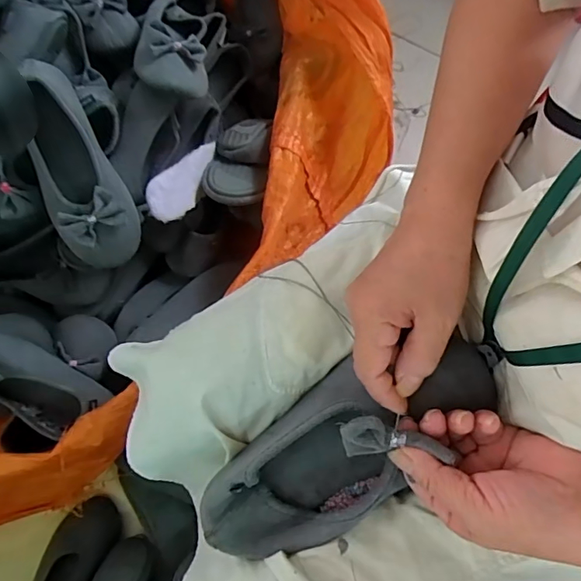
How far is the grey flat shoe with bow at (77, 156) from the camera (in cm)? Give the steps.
Edge pixels: (20, 65), (120, 266)
True span parallel to the image plane ≈ 26.9 cm
Span in the image = sqrt((120 - 20)^2 + (266 - 65)^2) = 225 px
Focal length ≈ 480 px
Distance from the camera = focal length * true span / span in the image = 480 * 26.9 / 225 = 57.4 cm
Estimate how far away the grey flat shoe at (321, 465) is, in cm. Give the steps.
Edge pixels: (222, 552), (464, 339)
True span parallel to the image plane ≈ 23.4 cm
Span in the image = sqrt((464 - 222)^2 + (552 - 339)^2) = 322 px
Distance from the camera = focal length * true span / span in the image = 480 * 23.4 / 322 = 34.9 cm
